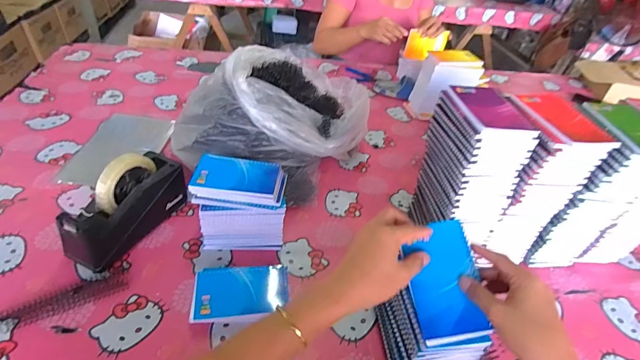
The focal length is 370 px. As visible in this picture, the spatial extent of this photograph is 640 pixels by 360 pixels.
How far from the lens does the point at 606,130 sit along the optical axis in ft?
1.75

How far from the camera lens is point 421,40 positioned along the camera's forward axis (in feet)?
3.99

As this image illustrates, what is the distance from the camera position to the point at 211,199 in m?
0.59

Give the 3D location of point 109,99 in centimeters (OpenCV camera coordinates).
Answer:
(-56.4, -21.5, 99.5)

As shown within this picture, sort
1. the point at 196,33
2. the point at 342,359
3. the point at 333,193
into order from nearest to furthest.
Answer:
the point at 342,359 < the point at 333,193 < the point at 196,33

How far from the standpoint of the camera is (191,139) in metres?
0.70

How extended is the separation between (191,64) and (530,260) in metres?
1.10

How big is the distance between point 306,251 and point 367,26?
0.90 meters

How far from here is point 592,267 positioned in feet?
2.34

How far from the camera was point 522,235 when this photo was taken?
64.1cm

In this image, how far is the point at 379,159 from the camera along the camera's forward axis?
0.91 metres

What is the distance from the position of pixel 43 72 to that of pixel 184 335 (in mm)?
983

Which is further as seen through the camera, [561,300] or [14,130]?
[14,130]

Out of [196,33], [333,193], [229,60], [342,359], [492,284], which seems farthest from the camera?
[196,33]

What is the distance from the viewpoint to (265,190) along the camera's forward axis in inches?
23.22

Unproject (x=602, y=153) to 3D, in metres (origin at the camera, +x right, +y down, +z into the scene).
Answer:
(0.394, -0.036, 0.519)

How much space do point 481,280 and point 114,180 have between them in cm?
54.7

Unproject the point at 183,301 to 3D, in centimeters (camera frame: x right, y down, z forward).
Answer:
(-20.8, 18.4, 56.5)

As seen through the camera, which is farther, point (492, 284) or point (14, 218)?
point (14, 218)

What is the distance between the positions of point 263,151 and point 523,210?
0.45m

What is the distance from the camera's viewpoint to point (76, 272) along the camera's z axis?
1.904 feet

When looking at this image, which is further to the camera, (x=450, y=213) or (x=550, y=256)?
(x=550, y=256)

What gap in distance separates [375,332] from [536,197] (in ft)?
1.06
